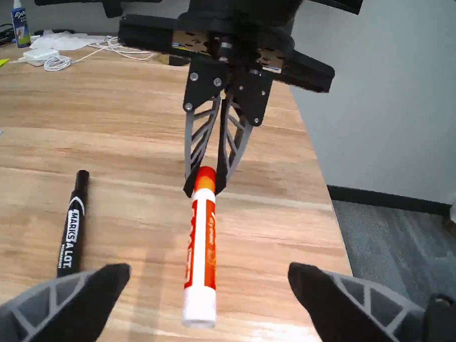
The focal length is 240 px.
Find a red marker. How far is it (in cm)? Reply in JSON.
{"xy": [198, 311], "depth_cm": 11.8}
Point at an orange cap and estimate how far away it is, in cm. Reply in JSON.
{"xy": [205, 181], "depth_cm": 18.4}
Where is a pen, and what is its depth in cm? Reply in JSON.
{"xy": [72, 237], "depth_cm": 21.1}
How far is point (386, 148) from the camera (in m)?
1.201
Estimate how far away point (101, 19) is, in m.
0.829
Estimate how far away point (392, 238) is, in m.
1.330
